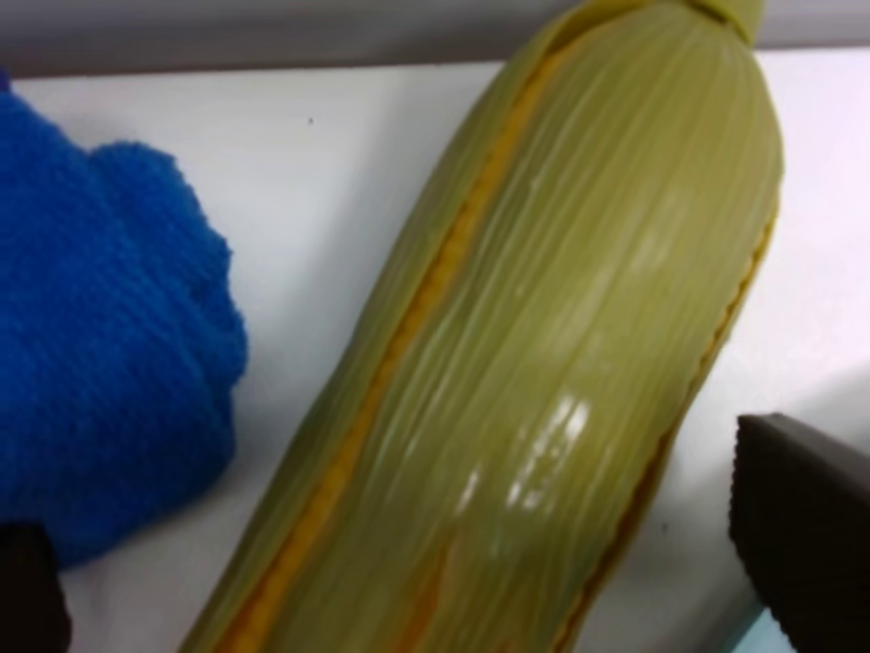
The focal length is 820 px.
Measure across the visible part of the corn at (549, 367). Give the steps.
Physical size ≈ 4.5 cm
Opposite edges: (379, 277), (675, 434)
Size in pixels = √((675 − 379)² + (434 − 277)²) = 335 px
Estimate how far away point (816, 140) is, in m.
0.155
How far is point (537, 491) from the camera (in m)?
0.095
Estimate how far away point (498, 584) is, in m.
0.094
